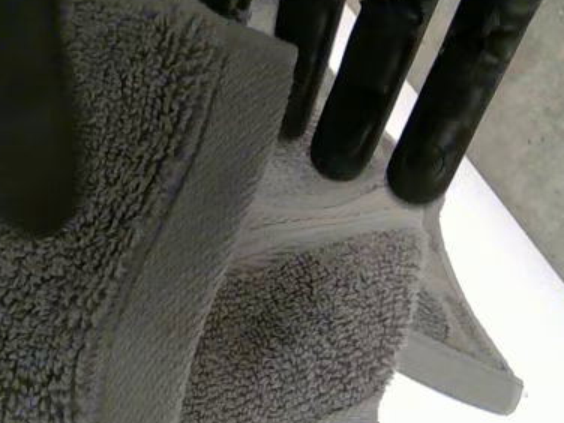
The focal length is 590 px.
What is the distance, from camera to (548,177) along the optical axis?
1.928 ft

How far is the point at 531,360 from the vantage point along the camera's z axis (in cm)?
39.5

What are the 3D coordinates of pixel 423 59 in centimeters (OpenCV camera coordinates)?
(15.2, -16.4, 65.0)

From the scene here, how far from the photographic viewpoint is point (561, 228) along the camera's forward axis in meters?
0.581

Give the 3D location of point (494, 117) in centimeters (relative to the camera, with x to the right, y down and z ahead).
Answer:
(21.4, -9.5, 61.6)

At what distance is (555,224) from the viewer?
1.918 ft

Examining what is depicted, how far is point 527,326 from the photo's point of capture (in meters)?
0.432

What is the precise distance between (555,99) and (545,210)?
0.106m

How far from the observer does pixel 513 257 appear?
0.518 meters

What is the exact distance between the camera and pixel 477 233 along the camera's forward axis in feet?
1.606

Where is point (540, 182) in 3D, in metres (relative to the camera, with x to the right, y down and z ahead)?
(0.250, -0.028, 0.592)

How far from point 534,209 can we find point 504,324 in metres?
0.228

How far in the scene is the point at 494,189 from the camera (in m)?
0.615

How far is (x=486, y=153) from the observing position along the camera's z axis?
62.0 cm
